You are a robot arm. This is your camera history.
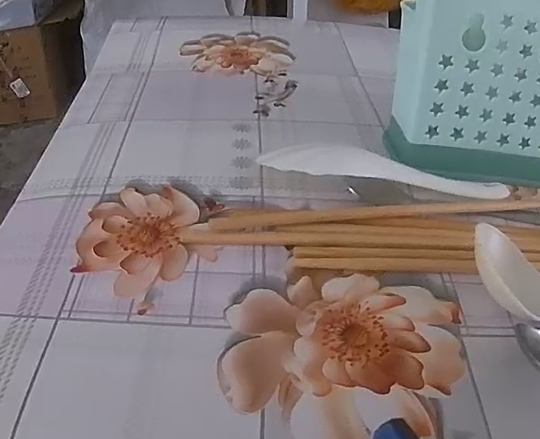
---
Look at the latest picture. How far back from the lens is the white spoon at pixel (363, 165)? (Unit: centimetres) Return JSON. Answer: {"value_cm": 30.5}
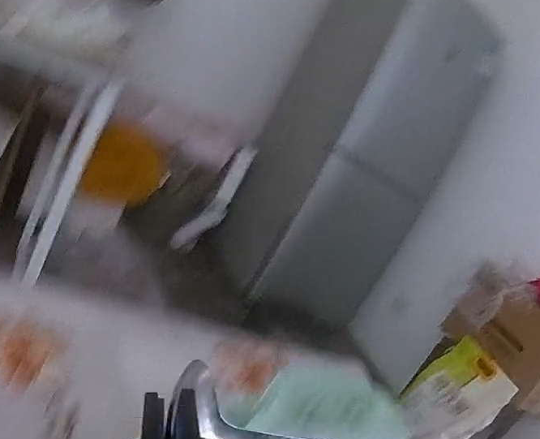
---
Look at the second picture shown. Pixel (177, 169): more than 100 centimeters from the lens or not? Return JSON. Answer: {"value": true}
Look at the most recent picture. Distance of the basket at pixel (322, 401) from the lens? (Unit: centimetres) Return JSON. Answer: {"value_cm": 40.7}
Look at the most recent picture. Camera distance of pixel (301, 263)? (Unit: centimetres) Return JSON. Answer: {"value_cm": 209.9}
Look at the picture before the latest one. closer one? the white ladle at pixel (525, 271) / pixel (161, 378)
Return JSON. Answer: {"value": "pixel (161, 378)"}
